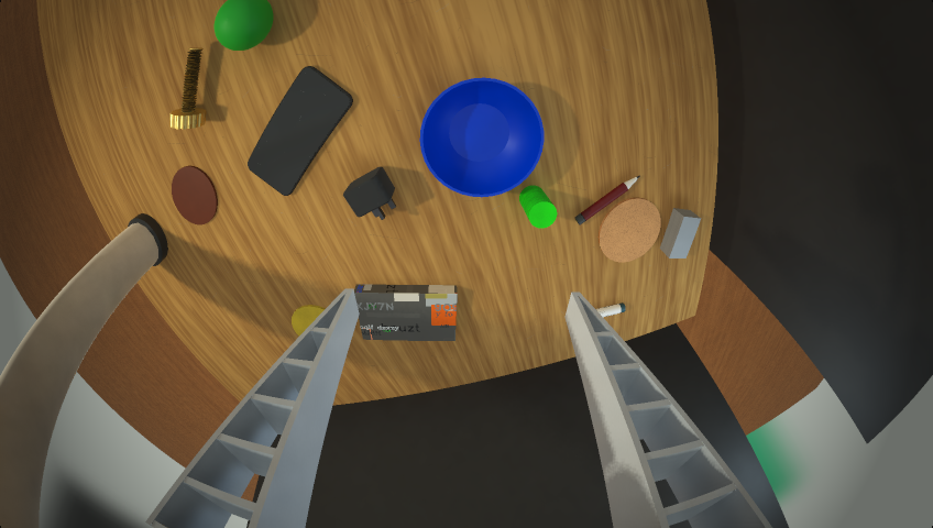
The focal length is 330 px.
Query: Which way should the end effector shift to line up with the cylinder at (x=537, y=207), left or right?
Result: right
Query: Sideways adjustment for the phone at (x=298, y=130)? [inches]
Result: left: 7.3 inches
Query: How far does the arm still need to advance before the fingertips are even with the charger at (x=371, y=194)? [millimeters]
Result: 213 millimeters
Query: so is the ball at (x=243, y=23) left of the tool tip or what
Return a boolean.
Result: true
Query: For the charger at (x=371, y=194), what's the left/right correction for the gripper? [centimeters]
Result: left: 9.7 centimeters
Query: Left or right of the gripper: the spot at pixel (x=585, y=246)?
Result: right
